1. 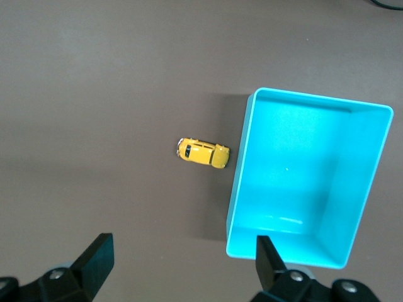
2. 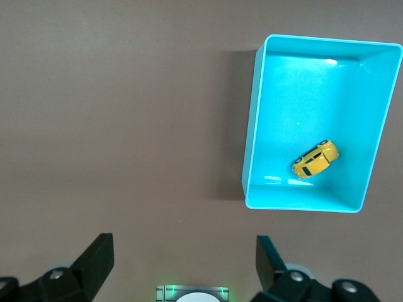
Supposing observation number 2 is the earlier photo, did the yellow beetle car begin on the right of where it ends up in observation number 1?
yes
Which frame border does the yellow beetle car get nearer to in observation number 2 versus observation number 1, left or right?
right
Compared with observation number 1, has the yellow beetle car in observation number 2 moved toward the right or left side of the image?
right
